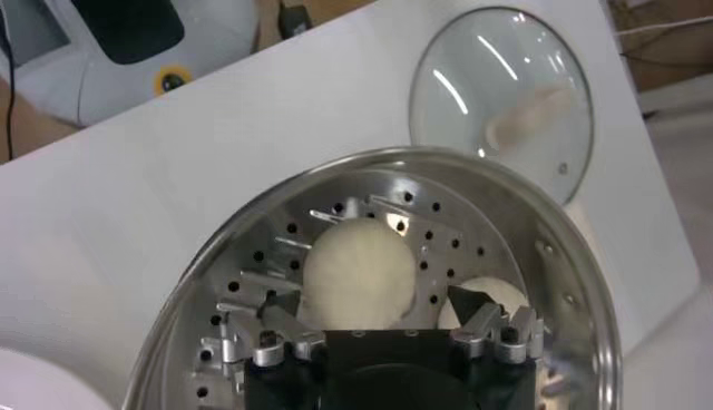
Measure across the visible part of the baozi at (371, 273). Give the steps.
Physical size: about 7.9 cm
Opposite edges: (303, 273), (416, 273)
Size in pixels = 416 - 303 = 113 px
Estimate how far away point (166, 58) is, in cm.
79.6
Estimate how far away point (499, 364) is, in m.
0.147
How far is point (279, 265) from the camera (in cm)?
24.3
